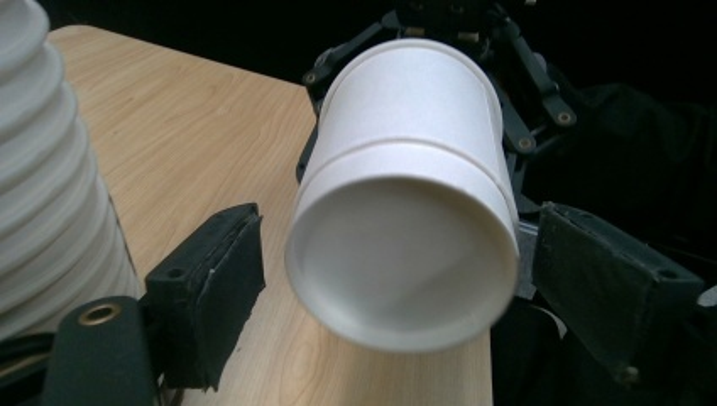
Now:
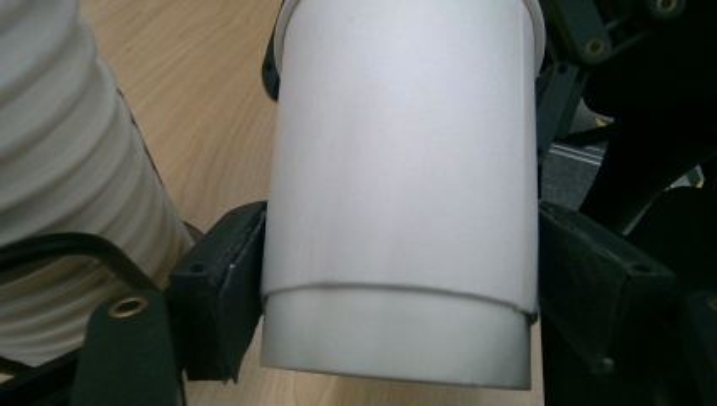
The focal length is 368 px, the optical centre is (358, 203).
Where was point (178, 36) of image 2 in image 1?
[164, 121]
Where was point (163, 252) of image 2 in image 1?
hidden
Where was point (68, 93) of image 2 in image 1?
[64, 214]
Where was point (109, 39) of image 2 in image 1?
[98, 122]
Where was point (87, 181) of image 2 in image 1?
[66, 285]
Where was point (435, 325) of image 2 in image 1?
out of view
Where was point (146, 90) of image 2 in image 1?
[127, 171]
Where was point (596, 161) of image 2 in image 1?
hidden
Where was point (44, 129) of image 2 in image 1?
[39, 246]
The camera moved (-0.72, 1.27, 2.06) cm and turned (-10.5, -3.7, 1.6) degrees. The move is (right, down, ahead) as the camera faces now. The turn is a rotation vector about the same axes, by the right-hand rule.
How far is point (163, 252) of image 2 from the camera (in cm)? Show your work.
Same point in image 1: hidden, so can't triangulate
Estimated depth ≈ 15.4 cm
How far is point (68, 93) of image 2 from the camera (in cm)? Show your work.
Same point in image 1: (64, 214)
Lens distortion: small
Without the rotation = (64, 214) rotated by (10.5, 3.7, -1.6) degrees = (98, 155)
Shift in y = 155 − 93 = 62 px
Pixels from centre = 155 − 203 = -48 px
Depth = (focal length × move down − pixels from centre × move ahead) ÷ shift = (368 × 1.27 − (-48) × 2.06) ÷ 62 = (467.36 − (-98.88)) ÷ 62 = 566.24 ÷ 62 = 9.1 cm
